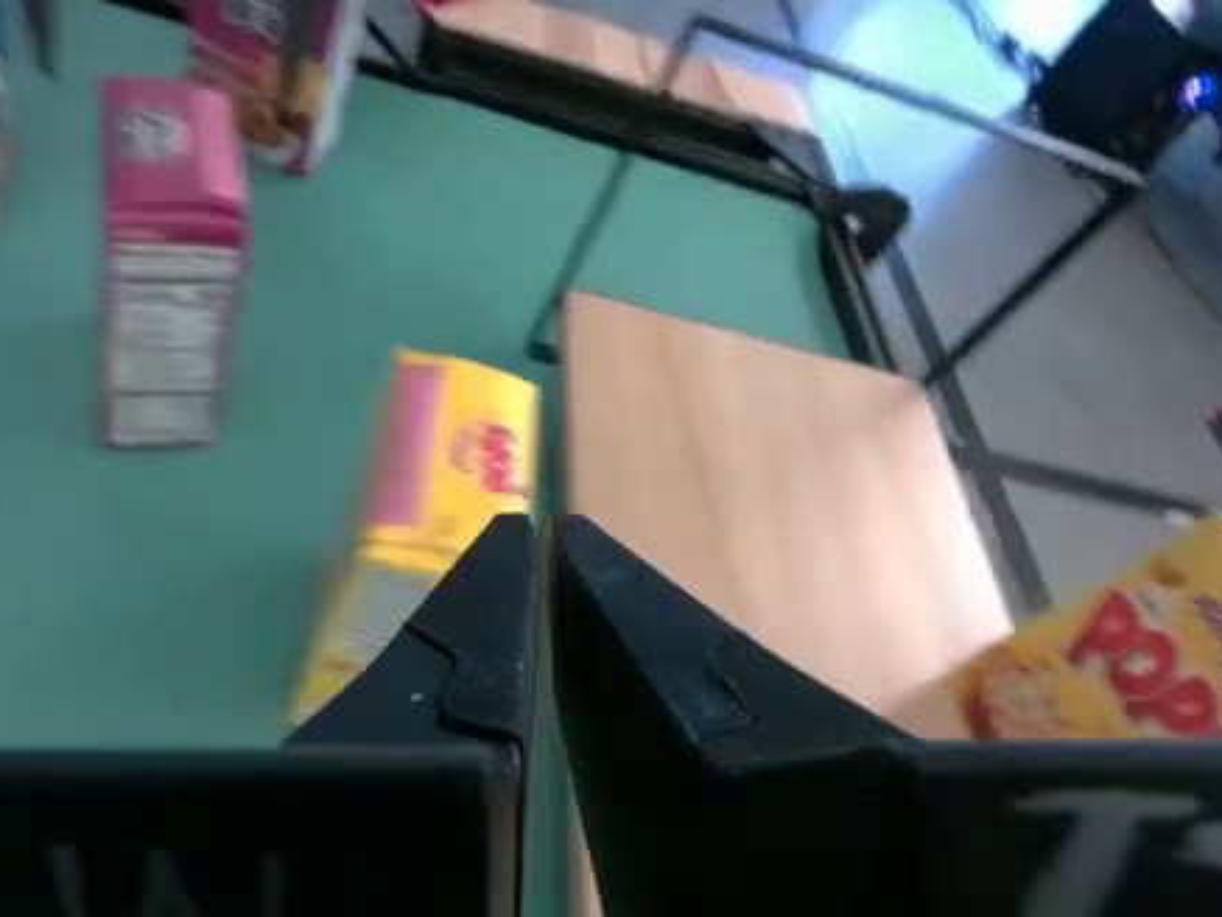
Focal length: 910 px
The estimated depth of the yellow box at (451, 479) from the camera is 23 centimetres.
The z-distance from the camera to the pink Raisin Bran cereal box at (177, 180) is 28 centimetres.
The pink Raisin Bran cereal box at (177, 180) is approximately 4 centimetres in width.
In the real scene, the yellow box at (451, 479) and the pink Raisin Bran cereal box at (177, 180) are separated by 13 centimetres, point to point.
